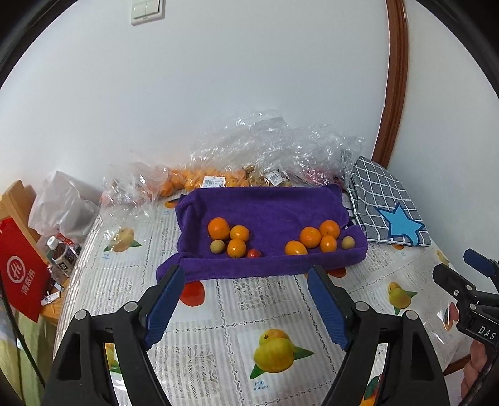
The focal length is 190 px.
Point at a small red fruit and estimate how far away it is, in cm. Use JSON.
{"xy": [253, 253], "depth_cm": 30.1}
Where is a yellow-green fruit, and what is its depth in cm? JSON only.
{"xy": [273, 357], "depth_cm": 19.1}
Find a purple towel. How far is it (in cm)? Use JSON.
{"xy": [274, 215], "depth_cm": 41.2}
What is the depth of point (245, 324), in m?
0.231
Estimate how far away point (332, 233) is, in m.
0.328
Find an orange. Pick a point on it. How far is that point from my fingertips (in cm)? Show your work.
Where the fingertips would meet: pixel (246, 266), depth ≈ 13.1 cm
Orange: pixel (311, 236), depth ≈ 32.5 cm
Ahead = object depth - fingertip depth = 32.5 - 13.1 = 19.4 cm
Right of the fingertips ≈ 11.4 cm
Down from the fingertips ≈ 0.0 cm
Straight-line distance = √(ahead² + right² + down²) = √(19.4² + 11.4² + 0.0²) = 22.5 cm
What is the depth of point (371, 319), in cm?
6.0
